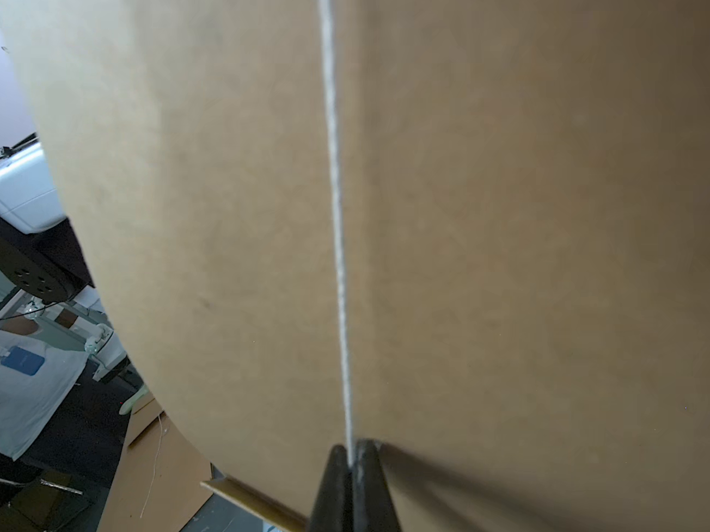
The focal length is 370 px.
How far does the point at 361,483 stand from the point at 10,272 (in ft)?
1.27

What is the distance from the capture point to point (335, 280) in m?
0.07

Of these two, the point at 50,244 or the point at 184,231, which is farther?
the point at 50,244

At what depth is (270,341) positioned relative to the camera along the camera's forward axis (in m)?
0.09

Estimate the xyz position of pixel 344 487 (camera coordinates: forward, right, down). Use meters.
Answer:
(0.078, -0.002, 0.043)

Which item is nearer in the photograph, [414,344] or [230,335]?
[414,344]

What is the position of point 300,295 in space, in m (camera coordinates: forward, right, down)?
(0.077, -0.012, 0.006)

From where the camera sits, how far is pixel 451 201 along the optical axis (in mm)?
51

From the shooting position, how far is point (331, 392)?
9.1cm

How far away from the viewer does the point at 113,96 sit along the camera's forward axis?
0.06 metres

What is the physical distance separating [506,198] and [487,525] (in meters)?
0.09

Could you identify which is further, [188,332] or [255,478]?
[255,478]

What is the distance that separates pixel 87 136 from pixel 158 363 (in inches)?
2.68

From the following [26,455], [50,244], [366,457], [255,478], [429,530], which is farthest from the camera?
[26,455]

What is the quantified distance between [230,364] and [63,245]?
33.5 centimetres

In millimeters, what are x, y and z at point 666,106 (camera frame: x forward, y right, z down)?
(40, 34, -16)

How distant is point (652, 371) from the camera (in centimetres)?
5.3

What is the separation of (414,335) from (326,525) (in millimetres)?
36

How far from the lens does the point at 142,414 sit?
85.8cm

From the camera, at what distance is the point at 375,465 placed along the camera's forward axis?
0.08m

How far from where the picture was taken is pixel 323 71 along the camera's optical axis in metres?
0.05

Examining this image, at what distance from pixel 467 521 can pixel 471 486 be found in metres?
0.02

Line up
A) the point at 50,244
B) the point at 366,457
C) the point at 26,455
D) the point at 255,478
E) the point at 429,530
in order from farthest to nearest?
the point at 26,455, the point at 50,244, the point at 255,478, the point at 429,530, the point at 366,457
